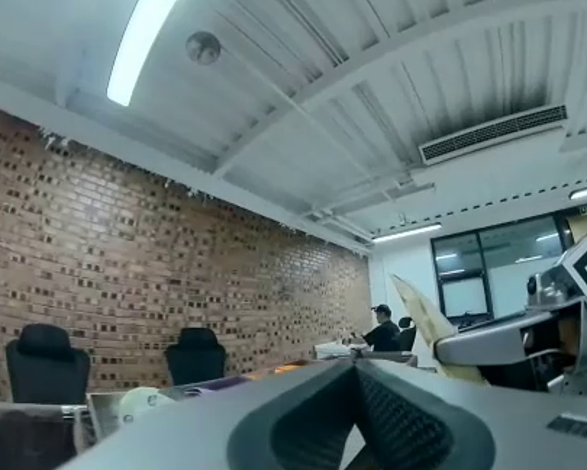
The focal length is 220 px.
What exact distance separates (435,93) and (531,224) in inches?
180.70

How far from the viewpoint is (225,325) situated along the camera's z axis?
2.778 metres

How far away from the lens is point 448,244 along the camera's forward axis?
4893 millimetres

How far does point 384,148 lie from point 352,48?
1650 mm

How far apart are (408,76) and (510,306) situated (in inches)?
217.70

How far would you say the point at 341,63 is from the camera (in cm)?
213.7

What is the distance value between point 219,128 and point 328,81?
1635mm

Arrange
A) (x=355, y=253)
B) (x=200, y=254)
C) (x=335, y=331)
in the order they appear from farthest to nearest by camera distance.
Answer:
(x=355, y=253), (x=335, y=331), (x=200, y=254)

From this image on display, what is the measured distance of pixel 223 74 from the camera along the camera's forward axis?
2.313 metres

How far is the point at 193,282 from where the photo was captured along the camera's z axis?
105.85 inches

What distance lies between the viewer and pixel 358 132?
9.875ft

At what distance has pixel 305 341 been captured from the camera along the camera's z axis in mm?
3622

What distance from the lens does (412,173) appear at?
10.473ft

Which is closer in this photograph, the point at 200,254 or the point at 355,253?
the point at 200,254

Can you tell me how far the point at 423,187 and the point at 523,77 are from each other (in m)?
2.420

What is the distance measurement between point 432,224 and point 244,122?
4.597 m

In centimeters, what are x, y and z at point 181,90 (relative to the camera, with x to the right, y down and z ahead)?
(-144.2, -173.4, 248.2)

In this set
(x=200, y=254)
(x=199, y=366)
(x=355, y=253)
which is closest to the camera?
(x=199, y=366)

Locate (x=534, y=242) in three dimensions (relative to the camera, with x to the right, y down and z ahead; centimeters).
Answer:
(579.8, 9.0, 333.8)

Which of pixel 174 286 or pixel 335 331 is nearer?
pixel 174 286

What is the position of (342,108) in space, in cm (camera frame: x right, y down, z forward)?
(57.0, -169.1, 266.9)

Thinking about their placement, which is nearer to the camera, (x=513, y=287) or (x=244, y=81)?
(x=244, y=81)

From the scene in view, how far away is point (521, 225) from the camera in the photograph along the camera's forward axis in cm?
366.0
